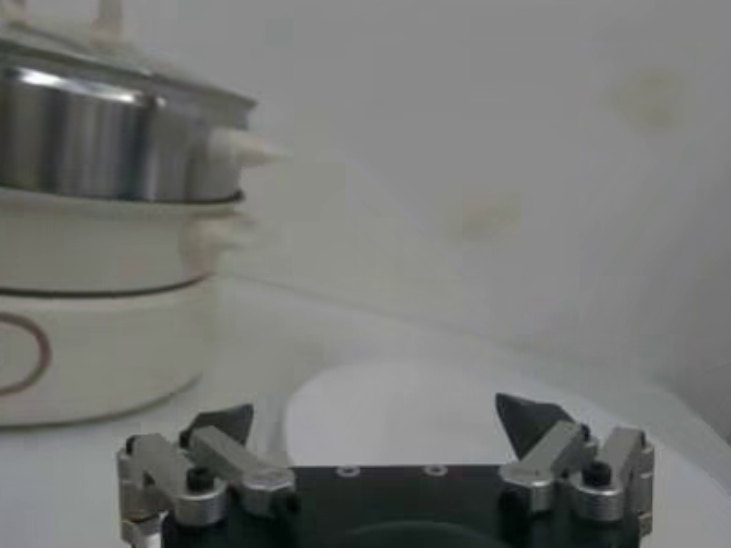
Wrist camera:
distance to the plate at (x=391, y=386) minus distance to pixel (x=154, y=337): 113 millimetres
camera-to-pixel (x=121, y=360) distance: 380 millimetres
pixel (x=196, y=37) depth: 736 millimetres
